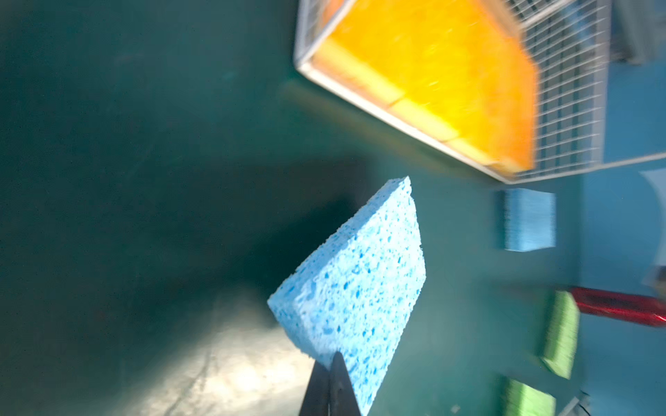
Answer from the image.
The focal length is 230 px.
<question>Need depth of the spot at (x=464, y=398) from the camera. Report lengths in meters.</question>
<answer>0.257</answer>
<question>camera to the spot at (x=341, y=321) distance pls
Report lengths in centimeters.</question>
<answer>9.8</answer>
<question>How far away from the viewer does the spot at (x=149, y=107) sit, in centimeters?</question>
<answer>11.0</answer>
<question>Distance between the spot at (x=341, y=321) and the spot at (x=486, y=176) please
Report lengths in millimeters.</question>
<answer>280</answer>
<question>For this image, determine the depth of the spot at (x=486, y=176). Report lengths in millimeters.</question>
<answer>283</answer>
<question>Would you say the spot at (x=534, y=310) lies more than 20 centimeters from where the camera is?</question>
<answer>yep</answer>
